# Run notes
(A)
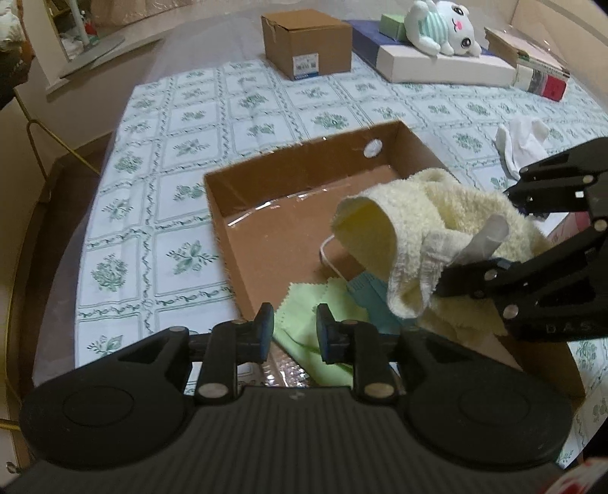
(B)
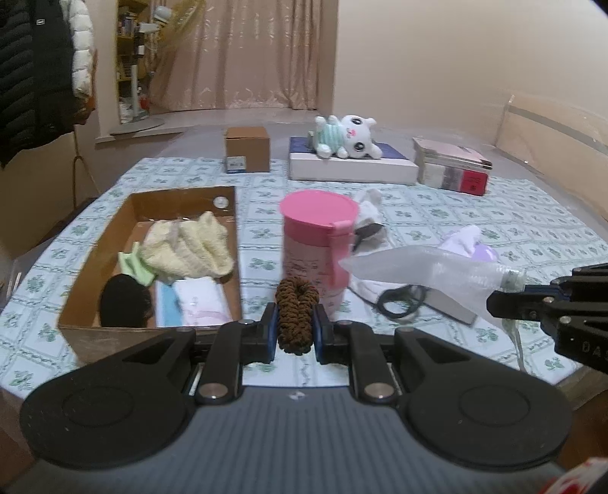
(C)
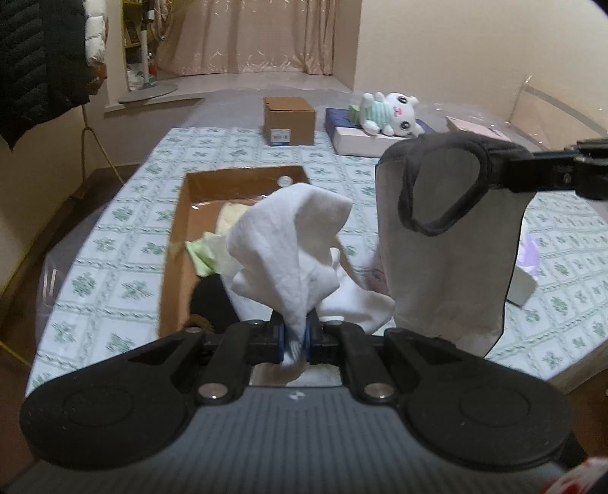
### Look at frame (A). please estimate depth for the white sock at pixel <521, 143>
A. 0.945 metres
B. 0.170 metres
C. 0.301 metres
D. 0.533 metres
C

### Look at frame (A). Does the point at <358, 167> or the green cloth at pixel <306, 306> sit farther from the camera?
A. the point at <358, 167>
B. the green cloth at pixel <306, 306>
A

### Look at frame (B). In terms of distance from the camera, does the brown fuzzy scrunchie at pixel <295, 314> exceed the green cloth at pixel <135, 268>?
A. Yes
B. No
B

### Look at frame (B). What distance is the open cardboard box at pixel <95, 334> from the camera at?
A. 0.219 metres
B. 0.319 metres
A

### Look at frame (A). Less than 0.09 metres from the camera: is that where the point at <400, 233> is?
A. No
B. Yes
A

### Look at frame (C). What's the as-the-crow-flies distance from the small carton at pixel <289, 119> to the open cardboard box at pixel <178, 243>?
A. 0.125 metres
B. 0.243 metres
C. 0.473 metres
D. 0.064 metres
C

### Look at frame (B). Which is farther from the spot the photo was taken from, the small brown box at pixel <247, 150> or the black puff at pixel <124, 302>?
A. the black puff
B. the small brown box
B

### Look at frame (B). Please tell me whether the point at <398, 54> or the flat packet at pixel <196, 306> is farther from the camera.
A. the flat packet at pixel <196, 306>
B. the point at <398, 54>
B

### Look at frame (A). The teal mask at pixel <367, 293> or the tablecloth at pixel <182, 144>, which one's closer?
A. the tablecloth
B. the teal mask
B

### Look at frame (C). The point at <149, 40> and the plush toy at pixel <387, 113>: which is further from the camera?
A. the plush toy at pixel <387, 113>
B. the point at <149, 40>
B

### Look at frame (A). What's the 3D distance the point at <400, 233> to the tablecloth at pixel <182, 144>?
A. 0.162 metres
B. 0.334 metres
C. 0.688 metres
B

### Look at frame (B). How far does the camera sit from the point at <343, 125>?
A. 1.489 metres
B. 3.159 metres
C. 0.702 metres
C

